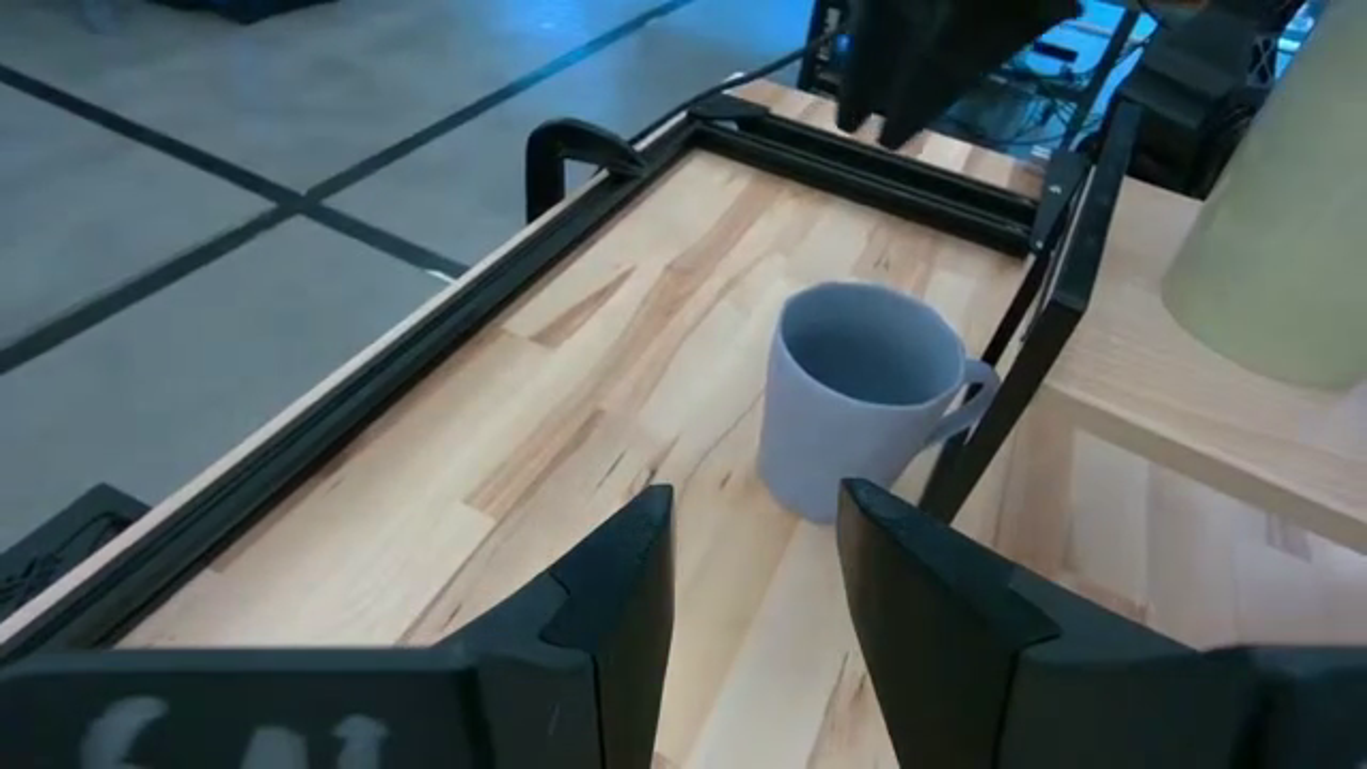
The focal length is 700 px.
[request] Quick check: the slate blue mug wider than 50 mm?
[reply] yep
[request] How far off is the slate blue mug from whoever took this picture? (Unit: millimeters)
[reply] 362
